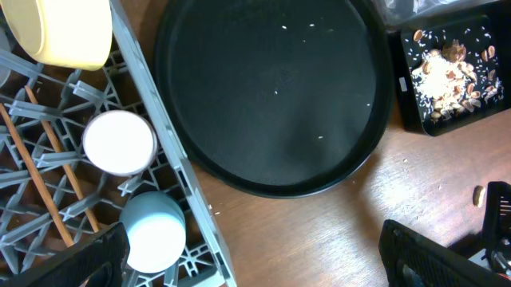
Question: Tell me the gap between the fingertips and the chopstick at [56, 143]. Report lengths in mm. Leave out the unit.
Answer: 306

